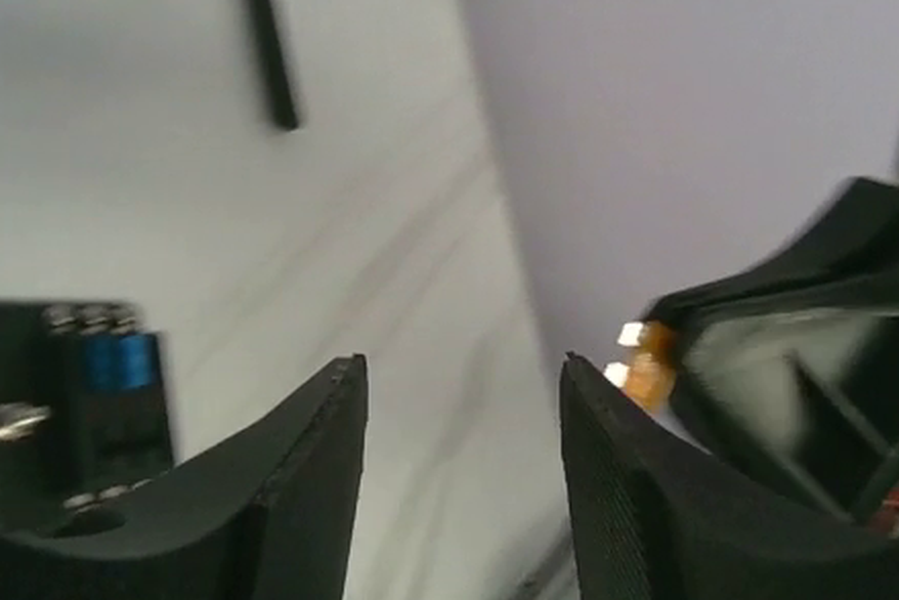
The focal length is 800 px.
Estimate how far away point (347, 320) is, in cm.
48.5
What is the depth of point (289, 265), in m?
0.446
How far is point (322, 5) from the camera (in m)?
0.544
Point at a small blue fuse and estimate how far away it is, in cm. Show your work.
Location: (132, 347)
Edges: (135, 334), (135, 388)
Apparent size = 388 - 334 = 54 px
True size: about 2.0 cm
Depth = focal length * true size / apparent size = 800 * 2.0 / 54 = 29.6 cm
